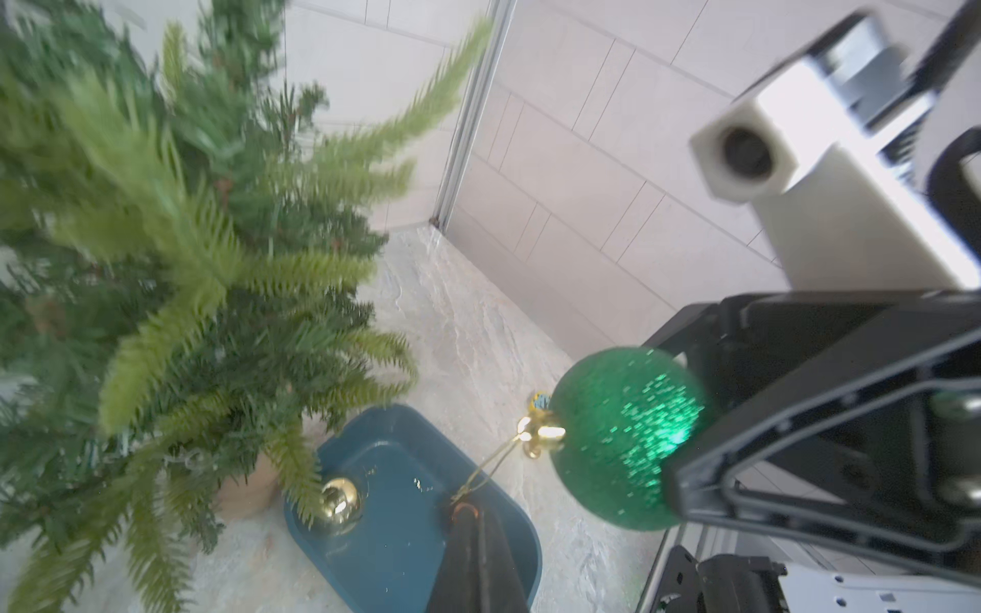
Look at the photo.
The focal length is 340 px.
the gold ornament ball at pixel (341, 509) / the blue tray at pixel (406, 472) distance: 0.095 m
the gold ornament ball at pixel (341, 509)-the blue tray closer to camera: The gold ornament ball
